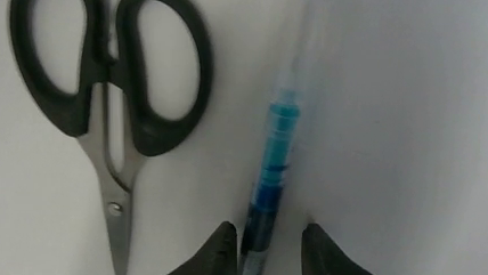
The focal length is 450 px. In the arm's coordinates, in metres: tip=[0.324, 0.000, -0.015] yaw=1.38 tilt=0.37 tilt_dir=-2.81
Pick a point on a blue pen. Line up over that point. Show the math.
Blue pen: at (301, 29)
Spot straight below the gripper: (269, 233)
Offset right in the image ≈ 0.009 m
Offset up in the image ≈ 0.066 m
Image right, in the arm's axes = (cos(yaw), sin(yaw)) = (cos(1.38), sin(1.38)) = (0.190, 0.982)
Image up, in the arm's axes = (-sin(yaw), cos(yaw)) = (-0.982, 0.190)
Move = offset right * image right + offset up * image up = 0.009 * (0.190, 0.982) + 0.066 * (-0.982, 0.190) = (-0.063, 0.021) m
Goal = tip + move = (0.324, 0.000) + (-0.063, 0.021) = (0.261, 0.021) m
Distance to move = sqrt((-0.063)^2 + 0.021^2) = 0.066 m
Lined up to begin with (within 0.02 m)? 0.066 >= 0.02, so no
